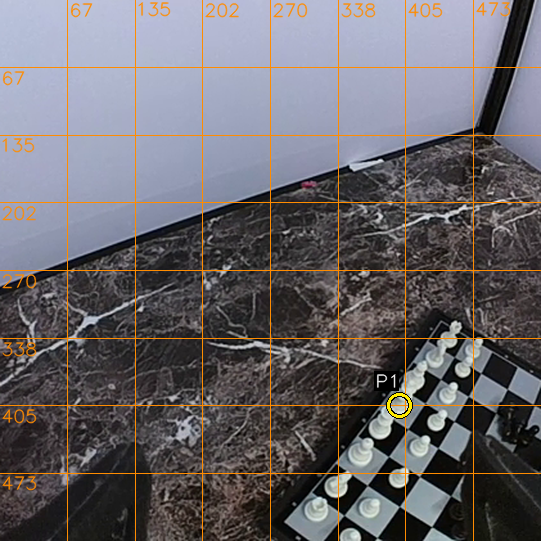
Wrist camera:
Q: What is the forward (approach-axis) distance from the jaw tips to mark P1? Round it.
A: Around 20cm to go.
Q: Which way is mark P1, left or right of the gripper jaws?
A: Right, no doubt.
